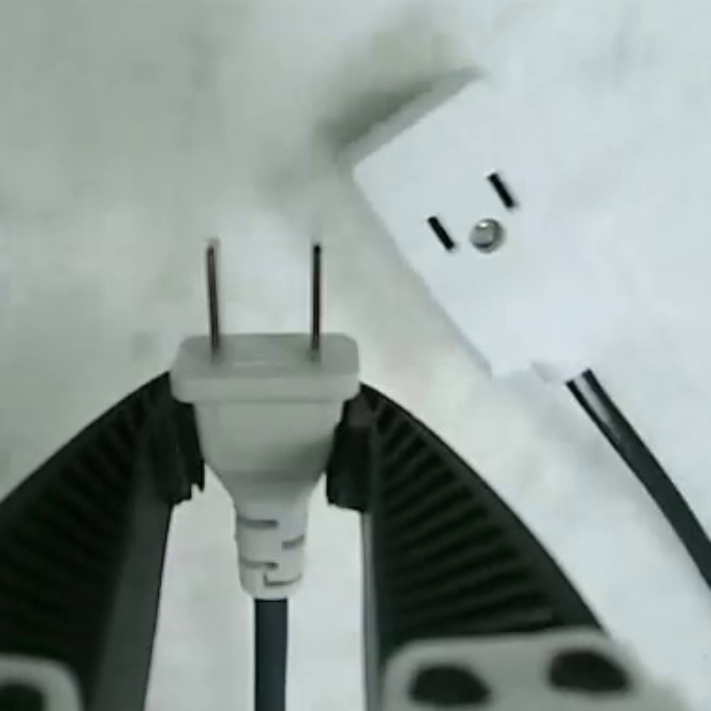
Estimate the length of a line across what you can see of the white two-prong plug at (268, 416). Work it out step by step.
True size ~ 2.5 cm
Endpoints: (171, 387), (333, 436)
Size in pixels = sqrt((333 - 171)**2 + (436 - 387)**2) = 169 px
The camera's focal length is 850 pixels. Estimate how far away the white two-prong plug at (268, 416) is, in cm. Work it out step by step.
Depth = focal length * true size / size in pixels = 850 * 2.5 / 169 = 12.6 cm
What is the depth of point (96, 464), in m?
0.112
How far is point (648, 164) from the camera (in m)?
0.158
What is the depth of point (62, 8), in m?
0.155
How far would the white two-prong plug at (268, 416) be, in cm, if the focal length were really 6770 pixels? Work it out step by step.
Depth = focal length * true size / size in pixels = 6770 * 2.5 / 169 = 100.1 cm
